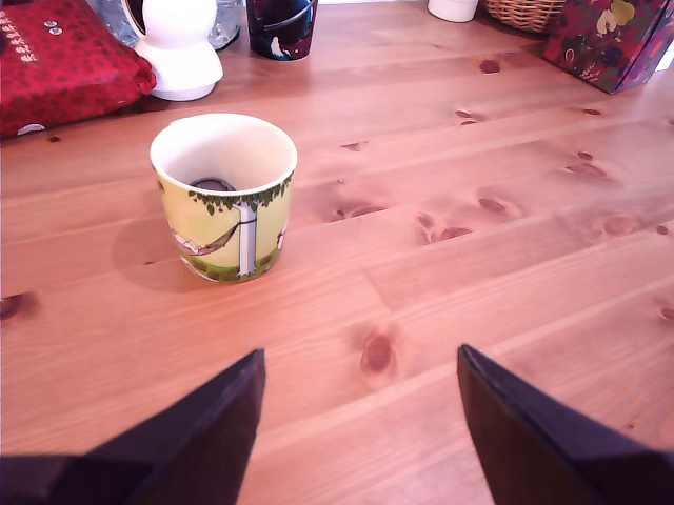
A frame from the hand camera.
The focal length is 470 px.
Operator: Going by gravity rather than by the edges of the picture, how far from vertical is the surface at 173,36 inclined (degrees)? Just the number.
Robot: 14
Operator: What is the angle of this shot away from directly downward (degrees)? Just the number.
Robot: 45
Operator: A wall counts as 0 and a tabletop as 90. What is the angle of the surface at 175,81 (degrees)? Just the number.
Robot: 20
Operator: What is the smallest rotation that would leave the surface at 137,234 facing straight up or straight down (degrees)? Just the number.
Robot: 0
